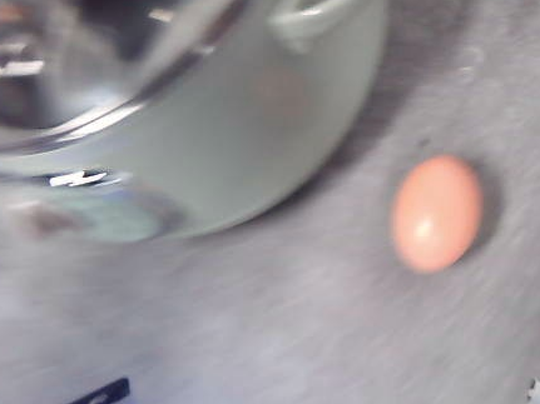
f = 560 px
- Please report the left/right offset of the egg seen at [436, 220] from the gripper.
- 2.0 in to the right
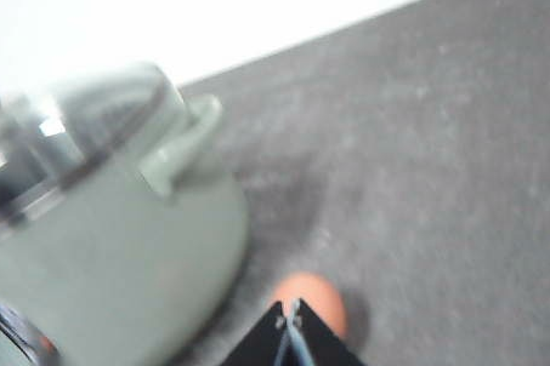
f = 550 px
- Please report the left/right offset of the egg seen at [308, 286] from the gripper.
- 0.4 in to the right
